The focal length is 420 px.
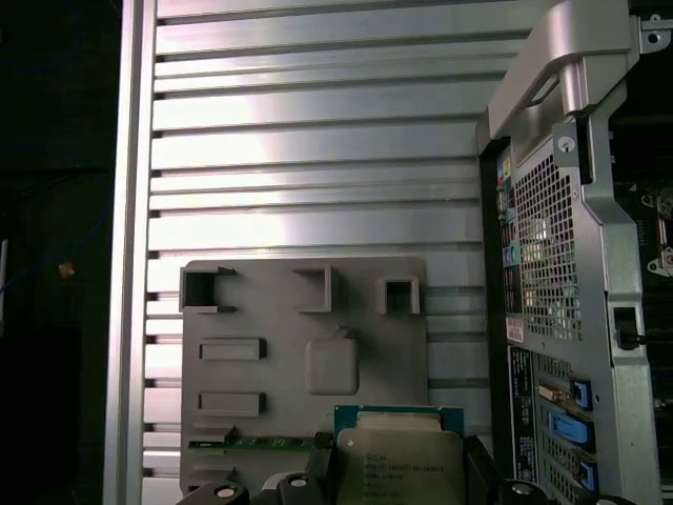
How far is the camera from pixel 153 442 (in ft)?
1.189

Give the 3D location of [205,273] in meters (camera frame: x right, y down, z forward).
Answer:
(-0.112, 0.012, 0.357)

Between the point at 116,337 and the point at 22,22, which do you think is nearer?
the point at 116,337

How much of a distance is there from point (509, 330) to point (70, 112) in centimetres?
156.1

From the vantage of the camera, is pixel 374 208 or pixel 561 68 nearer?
pixel 561 68

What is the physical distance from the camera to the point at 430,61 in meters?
0.382

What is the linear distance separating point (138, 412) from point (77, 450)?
1196mm

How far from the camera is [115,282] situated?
1.236ft

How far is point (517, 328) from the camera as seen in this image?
303mm

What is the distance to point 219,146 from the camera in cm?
39.2

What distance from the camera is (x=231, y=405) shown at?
359 mm

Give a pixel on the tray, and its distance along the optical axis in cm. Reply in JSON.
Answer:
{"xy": [264, 300], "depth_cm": 36.6}

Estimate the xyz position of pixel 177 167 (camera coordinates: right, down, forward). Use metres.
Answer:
(-0.151, -0.086, 0.393)

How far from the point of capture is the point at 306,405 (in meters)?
0.360

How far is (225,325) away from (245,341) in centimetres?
2.3

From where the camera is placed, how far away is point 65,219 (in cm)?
133.9

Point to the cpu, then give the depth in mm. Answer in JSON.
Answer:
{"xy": [400, 458], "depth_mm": 141}

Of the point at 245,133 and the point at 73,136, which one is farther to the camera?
the point at 73,136

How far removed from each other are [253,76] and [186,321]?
0.238 m
